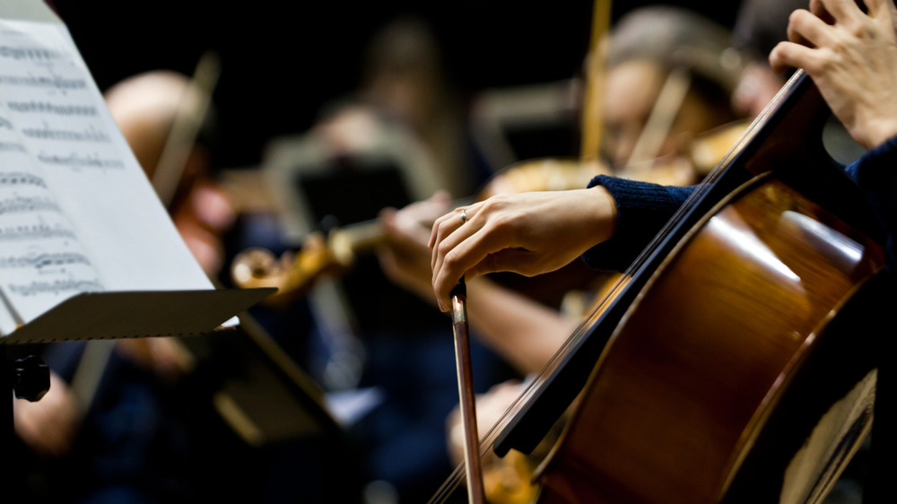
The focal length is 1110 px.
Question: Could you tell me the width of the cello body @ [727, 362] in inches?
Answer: Probably around 15.0 inches.

